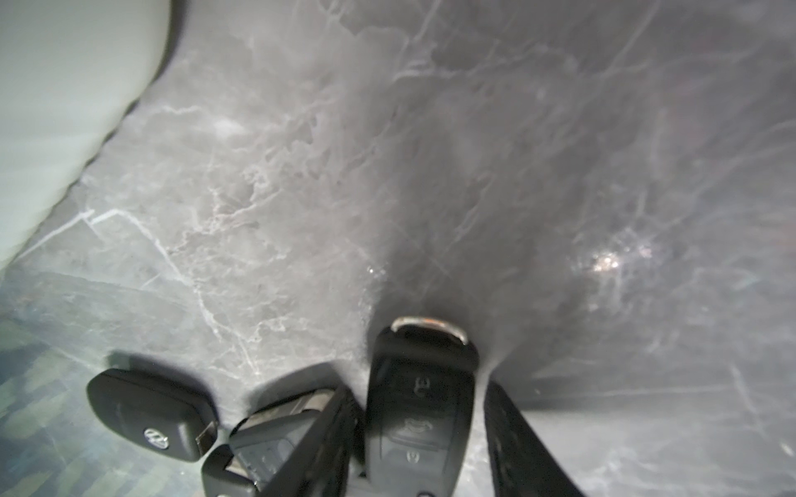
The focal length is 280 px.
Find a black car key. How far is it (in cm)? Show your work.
Pixel: (421, 389)
Opposite edges: (367, 402), (471, 414)
Apparent size = sqrt((471 - 367)^2 + (414 - 402)^2) = 105 px
True size: about 3.1 cm
Distance = focal length * true size / apparent size = 280 * 3.1 / 105 = 8.3 cm
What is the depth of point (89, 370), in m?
0.160
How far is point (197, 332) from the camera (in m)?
0.123
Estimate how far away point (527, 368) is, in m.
0.088
